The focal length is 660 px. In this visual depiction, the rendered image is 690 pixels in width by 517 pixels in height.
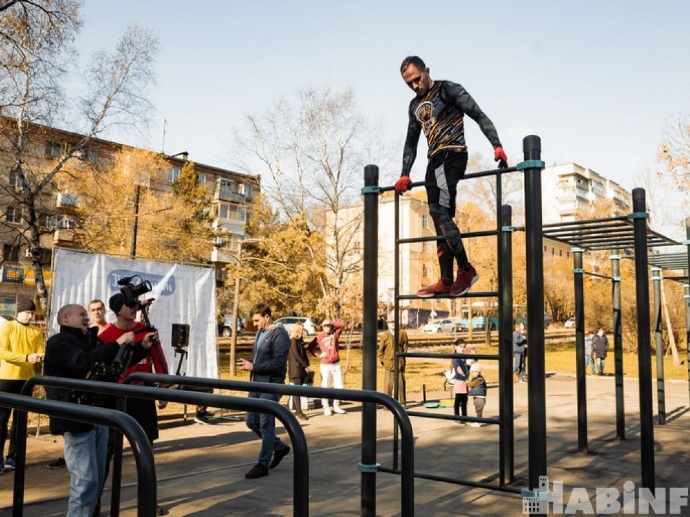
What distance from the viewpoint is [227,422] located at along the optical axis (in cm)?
1211

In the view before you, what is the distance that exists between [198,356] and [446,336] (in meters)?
38.3

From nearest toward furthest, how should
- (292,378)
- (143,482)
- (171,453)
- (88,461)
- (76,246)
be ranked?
(143,482) < (88,461) < (171,453) < (292,378) < (76,246)

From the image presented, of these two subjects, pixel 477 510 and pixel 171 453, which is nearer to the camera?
pixel 477 510

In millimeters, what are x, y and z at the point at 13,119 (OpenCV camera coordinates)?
(-10253, -4296, 20306)

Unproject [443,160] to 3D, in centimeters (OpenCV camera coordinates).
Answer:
(80, -80, 538)

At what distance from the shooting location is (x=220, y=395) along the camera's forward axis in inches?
126

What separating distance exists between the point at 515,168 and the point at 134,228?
2258 centimetres

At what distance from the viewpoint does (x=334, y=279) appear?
2848cm

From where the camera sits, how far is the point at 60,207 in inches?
1536

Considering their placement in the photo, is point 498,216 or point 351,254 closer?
point 498,216

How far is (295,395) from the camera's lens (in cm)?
388

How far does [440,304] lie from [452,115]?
2622 inches

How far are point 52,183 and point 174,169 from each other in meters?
42.2

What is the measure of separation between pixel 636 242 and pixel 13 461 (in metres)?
7.71

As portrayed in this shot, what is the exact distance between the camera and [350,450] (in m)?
9.02

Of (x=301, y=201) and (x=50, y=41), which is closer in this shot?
(x=50, y=41)

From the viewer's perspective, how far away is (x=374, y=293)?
555 centimetres

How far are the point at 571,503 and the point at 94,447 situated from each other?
13.9ft

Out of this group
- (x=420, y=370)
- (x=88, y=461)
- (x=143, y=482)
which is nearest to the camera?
(x=143, y=482)

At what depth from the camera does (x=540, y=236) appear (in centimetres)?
489

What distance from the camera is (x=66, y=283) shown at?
1083cm

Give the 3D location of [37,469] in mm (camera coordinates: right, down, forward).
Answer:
(-3680, 2524, 7844)
